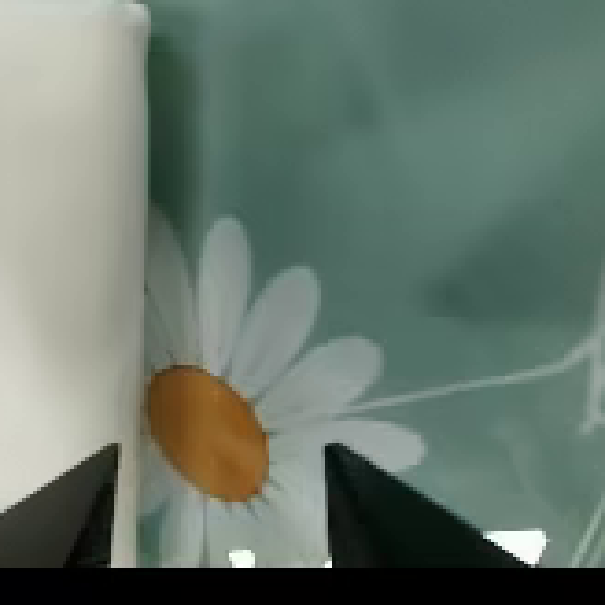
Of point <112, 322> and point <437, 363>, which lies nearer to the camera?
point <437, 363>
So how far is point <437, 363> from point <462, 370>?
approx. 0.6 centimeters
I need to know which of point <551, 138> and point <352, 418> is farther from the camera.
point <352, 418>
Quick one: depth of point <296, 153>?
approx. 18.0 centimeters
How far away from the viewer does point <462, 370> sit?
approx. 18.1 centimeters
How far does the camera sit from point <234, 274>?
approx. 20.3 centimeters
